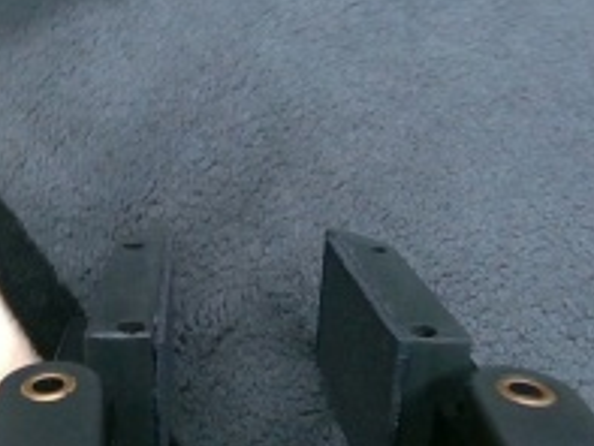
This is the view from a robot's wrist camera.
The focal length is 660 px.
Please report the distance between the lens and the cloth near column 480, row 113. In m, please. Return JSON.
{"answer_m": 0.186}
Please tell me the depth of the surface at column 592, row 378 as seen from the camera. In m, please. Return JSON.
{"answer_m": 0.142}
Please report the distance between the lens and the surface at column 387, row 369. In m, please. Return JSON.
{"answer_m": 0.079}
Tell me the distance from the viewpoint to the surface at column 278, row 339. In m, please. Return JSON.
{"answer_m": 0.125}
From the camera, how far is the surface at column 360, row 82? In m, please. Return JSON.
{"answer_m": 0.181}
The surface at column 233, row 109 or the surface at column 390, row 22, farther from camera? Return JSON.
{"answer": "surface at column 390, row 22"}
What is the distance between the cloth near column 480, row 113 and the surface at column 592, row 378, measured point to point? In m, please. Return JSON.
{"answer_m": 0.076}
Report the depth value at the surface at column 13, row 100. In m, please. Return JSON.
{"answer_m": 0.150}
